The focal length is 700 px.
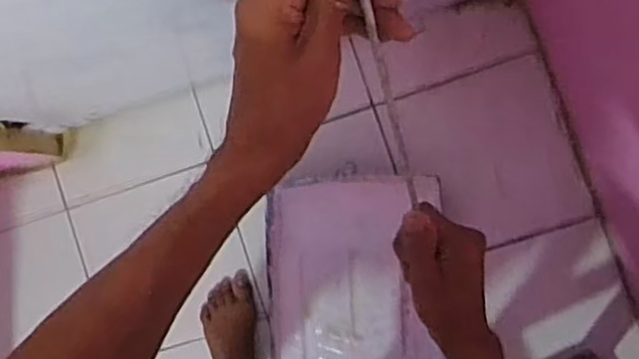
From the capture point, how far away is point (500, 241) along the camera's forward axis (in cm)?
123.0

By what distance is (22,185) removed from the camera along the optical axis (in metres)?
1.274

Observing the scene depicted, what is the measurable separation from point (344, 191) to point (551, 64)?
0.394m

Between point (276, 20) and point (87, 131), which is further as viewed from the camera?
point (87, 131)

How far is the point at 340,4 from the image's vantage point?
1.154ft

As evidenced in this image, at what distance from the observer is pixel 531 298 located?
1231 millimetres

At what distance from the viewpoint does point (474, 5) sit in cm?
114.1

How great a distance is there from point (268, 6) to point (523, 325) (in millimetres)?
1025

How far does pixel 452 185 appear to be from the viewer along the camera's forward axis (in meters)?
1.239

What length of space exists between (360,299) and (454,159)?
28.8 centimetres

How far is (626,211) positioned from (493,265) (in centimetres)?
23.6

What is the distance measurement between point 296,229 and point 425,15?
0.421 meters

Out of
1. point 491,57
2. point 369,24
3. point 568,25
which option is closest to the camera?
point 369,24

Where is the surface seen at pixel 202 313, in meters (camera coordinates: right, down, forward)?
(-0.207, 0.235, 1.242)

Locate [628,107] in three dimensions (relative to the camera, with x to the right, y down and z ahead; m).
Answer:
(0.407, -0.097, 0.958)

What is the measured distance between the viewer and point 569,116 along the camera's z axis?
1.177 m

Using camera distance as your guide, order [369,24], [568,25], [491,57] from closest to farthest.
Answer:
[369,24] < [568,25] < [491,57]

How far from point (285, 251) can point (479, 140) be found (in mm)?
382

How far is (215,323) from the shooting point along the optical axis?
4.045 ft

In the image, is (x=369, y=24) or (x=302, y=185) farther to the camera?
(x=302, y=185)

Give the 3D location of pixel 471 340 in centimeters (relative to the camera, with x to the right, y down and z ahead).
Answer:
(11.8, 12.5, 56.7)

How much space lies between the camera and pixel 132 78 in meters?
1.165

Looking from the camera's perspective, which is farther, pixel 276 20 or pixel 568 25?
pixel 568 25
